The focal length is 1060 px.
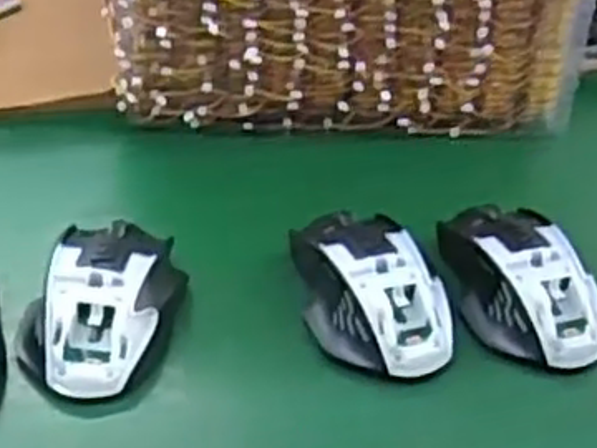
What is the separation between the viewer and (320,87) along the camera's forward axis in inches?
27.50

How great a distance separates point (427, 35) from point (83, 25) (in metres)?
0.257

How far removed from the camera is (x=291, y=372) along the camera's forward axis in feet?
1.828

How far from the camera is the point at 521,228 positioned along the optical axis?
606mm

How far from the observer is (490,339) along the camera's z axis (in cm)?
57.8

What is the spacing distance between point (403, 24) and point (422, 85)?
0.048 m

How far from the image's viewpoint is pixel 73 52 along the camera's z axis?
29.82 inches

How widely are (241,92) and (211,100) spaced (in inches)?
0.84

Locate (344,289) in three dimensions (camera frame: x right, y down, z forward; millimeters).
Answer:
(23, 34, 557)

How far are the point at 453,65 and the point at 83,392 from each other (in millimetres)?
331

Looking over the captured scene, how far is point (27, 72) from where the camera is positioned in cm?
75.0

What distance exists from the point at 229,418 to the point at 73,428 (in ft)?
0.252

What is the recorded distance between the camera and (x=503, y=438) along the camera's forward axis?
0.532 m

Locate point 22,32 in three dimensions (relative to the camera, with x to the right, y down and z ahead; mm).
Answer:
(-204, -142, 771)

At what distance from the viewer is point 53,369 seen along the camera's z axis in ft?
1.713

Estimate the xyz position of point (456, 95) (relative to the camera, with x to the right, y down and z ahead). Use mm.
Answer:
(106, -86, 714)

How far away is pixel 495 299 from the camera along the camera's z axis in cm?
57.8

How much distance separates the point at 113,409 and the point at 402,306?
6.18 inches
